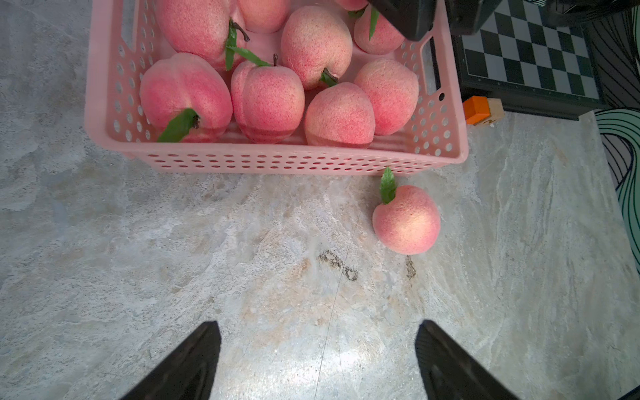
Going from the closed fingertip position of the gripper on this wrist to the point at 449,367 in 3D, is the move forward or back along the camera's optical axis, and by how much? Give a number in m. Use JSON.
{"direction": "back", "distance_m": 0.023}

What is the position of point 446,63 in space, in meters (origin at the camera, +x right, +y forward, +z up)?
(0.152, 0.262, 0.154)

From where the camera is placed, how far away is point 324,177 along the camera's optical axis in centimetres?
28.3

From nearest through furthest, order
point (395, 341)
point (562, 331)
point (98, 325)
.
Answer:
point (98, 325)
point (395, 341)
point (562, 331)

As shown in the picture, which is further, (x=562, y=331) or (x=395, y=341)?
(x=562, y=331)

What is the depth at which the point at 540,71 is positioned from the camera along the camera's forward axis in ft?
1.227

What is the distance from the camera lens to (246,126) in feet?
0.748

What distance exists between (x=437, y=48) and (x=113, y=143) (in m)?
0.341

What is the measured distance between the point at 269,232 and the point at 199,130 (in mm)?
119

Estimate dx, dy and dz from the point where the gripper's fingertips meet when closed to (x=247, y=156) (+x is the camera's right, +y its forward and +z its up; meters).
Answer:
(-0.060, 0.100, 0.089)

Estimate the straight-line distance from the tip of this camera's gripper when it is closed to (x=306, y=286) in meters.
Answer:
0.166

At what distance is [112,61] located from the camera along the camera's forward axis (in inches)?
6.49

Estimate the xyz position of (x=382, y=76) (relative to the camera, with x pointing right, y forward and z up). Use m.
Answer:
(0.072, 0.245, 0.130)

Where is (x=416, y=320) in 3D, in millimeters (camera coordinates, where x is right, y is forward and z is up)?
(130, 290, -142)

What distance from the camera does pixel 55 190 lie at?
8.15 inches

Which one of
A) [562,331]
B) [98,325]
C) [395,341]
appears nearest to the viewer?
[98,325]

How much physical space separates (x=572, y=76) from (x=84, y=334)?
0.757m

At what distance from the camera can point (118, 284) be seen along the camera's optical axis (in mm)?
209

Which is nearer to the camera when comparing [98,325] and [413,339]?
[98,325]

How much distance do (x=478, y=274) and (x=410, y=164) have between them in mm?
197

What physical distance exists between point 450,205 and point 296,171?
23.7cm

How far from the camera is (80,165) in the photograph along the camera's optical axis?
0.706 ft

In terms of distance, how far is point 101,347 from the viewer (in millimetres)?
199

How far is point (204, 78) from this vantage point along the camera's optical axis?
18.9cm

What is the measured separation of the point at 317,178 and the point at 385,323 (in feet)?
0.615

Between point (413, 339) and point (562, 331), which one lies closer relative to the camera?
point (413, 339)

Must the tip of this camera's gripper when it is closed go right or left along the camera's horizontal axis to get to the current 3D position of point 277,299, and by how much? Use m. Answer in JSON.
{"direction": "left", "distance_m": 0.042}
